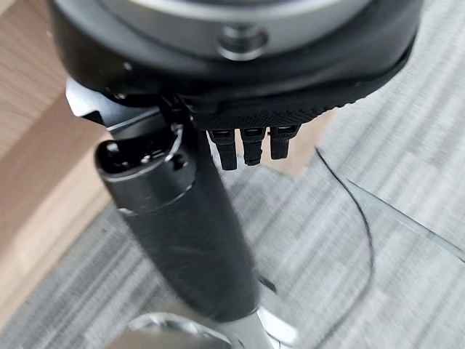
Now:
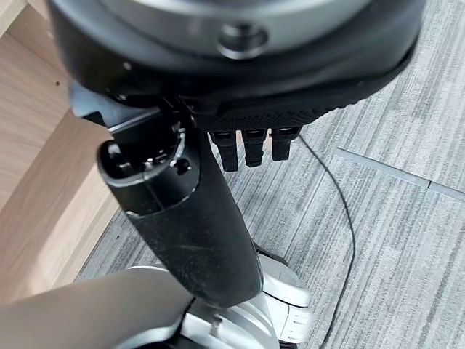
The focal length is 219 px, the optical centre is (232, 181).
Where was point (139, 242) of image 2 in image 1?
[125, 240]
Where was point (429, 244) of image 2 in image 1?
[417, 293]
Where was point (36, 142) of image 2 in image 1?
[27, 114]
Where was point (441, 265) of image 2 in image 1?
[424, 315]
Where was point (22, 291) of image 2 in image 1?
out of view
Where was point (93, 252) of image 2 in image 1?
[75, 241]
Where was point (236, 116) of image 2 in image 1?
on the gripper
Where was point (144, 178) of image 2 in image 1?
moved
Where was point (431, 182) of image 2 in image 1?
[431, 232]
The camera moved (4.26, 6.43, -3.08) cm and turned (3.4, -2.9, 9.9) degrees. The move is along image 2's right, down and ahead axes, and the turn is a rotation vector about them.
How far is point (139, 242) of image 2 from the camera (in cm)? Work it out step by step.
Same point in image 1: (125, 240)
Lens distortion: small
With the camera's turn undone = (125, 240) rotated by (-3.4, 2.9, -9.9) degrees = (149, 269)
Shift in y = 269 - 242 = 27 px
Pixels from centre = 269 - 181 = 88 px
Depth = (focal length * move down - pixels from centre * move ahead) / shift = (219 * 6.43 - 88 * (-3.08)) / 27 = (1408.17 - (-271.04)) / 27 = 1679.21 / 27 = 62.2 cm
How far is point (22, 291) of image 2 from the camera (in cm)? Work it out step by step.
Same point in image 1: out of view, so can't triangulate
Depth by eye: about 59.2 cm
